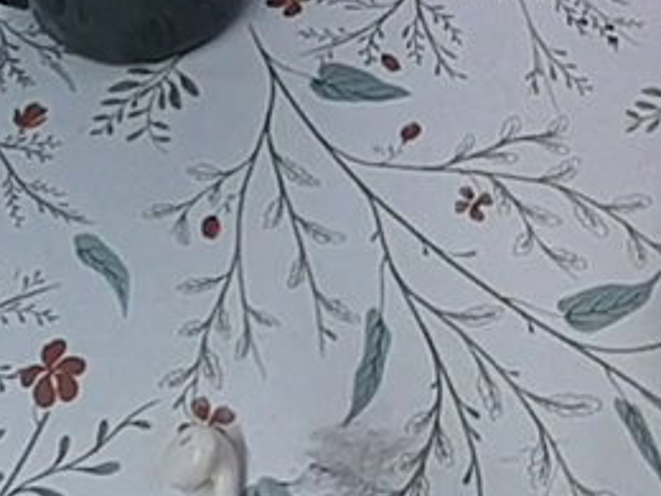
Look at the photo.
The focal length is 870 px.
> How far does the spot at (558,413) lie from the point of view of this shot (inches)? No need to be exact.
Roughly 9 in
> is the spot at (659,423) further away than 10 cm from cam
Yes
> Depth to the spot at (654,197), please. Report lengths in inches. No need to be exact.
Roughly 10 in
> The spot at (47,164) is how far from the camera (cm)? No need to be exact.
Roughly 27 cm
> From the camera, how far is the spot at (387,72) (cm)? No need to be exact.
Roughly 29 cm
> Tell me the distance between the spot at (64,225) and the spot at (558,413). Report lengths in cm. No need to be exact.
Roughly 16 cm
